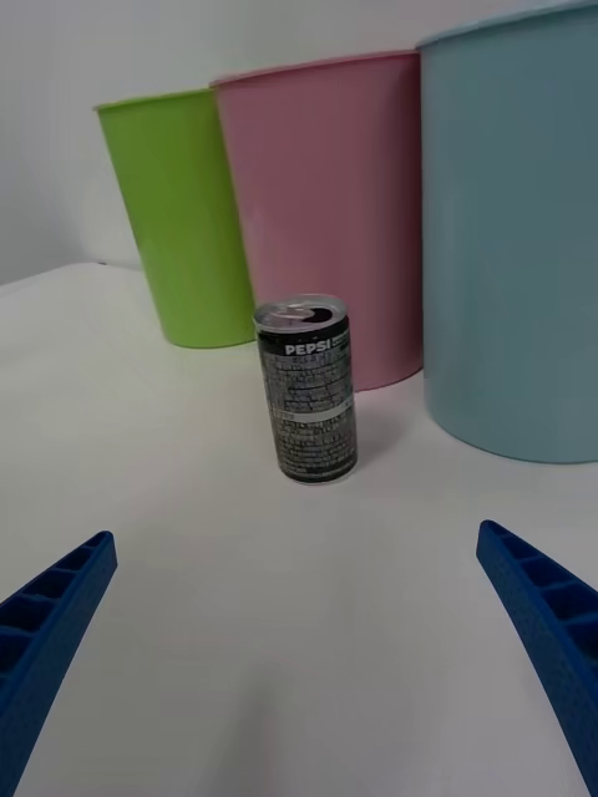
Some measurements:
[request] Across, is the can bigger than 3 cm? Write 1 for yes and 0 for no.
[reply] 1
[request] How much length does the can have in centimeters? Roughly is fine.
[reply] 11
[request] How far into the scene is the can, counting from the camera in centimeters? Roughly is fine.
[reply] 25
